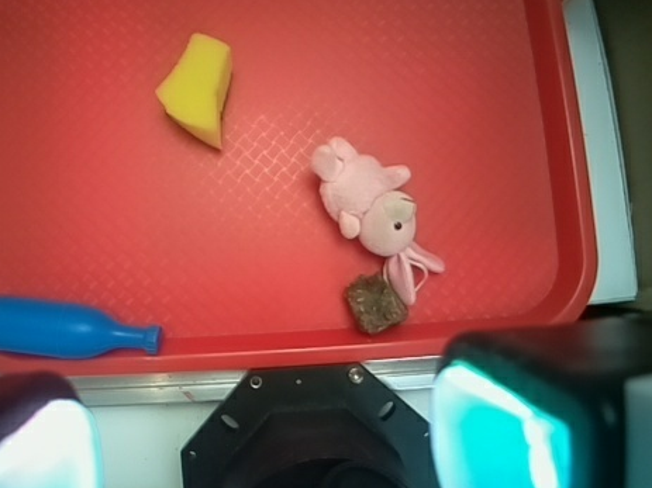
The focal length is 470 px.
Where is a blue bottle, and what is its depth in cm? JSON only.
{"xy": [65, 328], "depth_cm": 27.7}
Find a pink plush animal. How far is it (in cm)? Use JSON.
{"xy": [368, 203], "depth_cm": 28.7}
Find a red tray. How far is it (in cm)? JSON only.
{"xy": [265, 315], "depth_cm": 30.3}
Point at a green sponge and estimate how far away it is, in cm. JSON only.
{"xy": [197, 90], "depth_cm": 29.8}
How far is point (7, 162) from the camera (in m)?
0.31
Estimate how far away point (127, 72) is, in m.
0.32
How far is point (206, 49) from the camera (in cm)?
30.2
